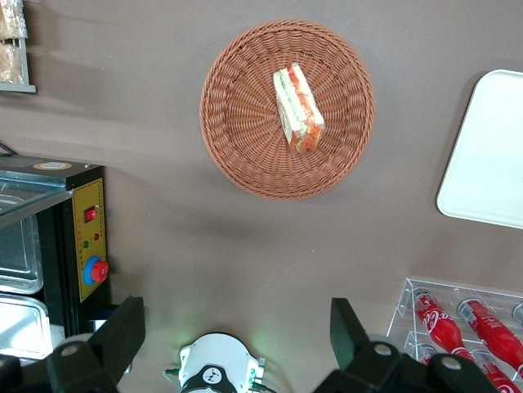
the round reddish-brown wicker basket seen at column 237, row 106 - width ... 29 centimetres
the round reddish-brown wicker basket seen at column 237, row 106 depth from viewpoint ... 58 centimetres
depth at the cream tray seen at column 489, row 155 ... 58 centimetres
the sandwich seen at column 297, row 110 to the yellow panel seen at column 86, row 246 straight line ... 47 centimetres
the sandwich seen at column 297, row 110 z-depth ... 47 centimetres
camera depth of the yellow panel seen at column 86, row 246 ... 60 centimetres
